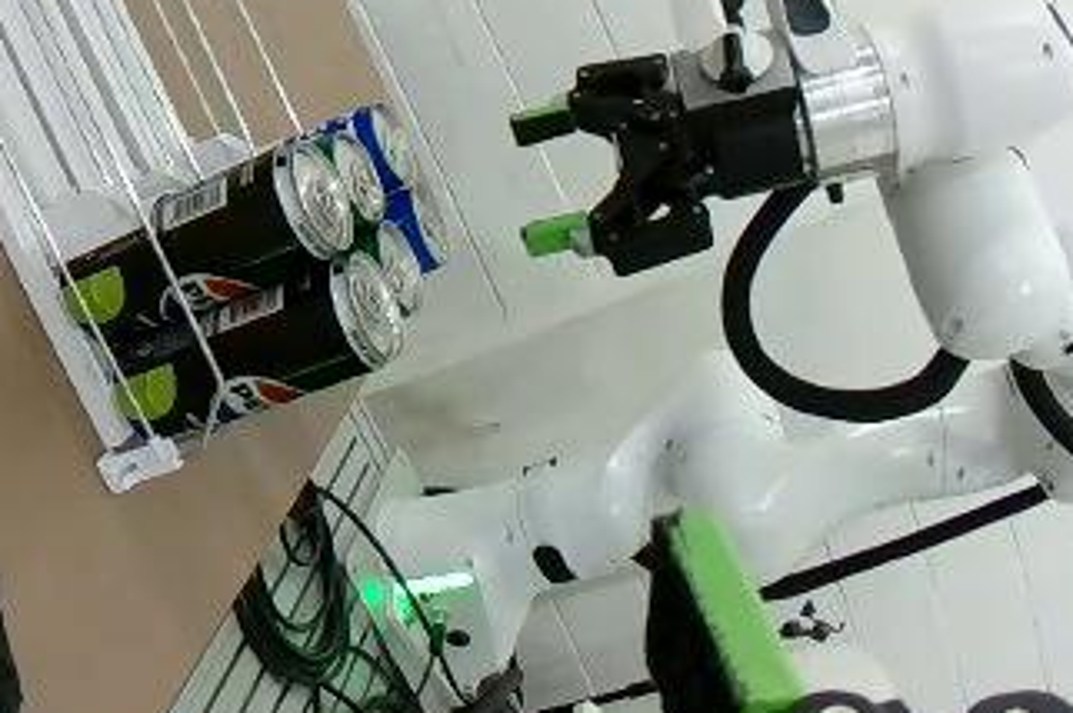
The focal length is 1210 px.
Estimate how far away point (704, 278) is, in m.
2.166
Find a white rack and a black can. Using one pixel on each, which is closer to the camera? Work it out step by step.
White rack: at (58, 114), depth: about 62.5 cm
Black can: at (288, 341), depth: about 53.5 cm
Depths: 53.5 < 62.5
Closer to the camera: black can
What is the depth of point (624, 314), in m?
2.225
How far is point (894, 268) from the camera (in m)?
2.046
